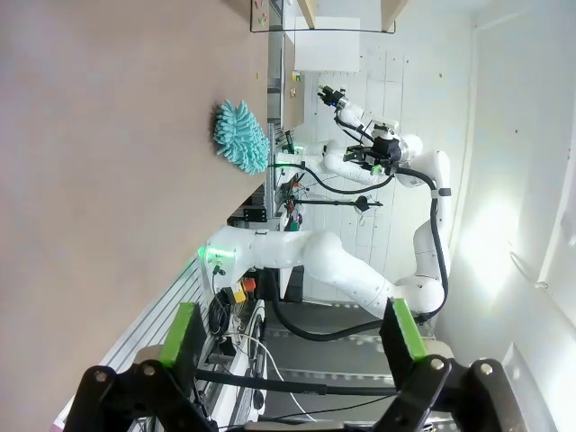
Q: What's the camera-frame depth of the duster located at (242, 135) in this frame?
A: 25.7 inches
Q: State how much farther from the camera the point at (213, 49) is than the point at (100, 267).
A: 9.1 inches
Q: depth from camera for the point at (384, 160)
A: 35.3 inches
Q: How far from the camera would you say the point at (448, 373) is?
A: 3.4 inches
